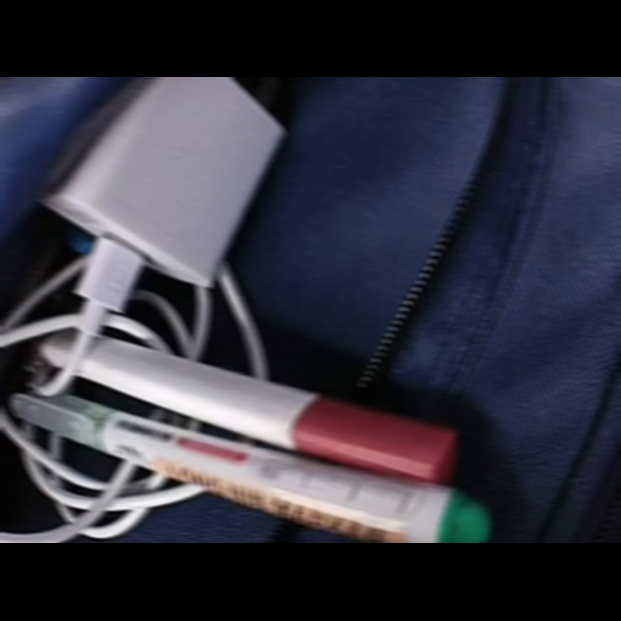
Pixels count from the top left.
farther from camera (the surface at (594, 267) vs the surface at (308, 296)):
The surface at (308, 296).
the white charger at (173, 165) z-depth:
5.3 in.
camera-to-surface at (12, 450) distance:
6.8 in.
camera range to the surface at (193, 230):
5.7 in.
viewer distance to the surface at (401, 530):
3.8 in.
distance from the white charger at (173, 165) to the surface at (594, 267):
3.8 in.
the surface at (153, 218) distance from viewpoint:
5.3 in.
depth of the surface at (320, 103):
5.9 in.
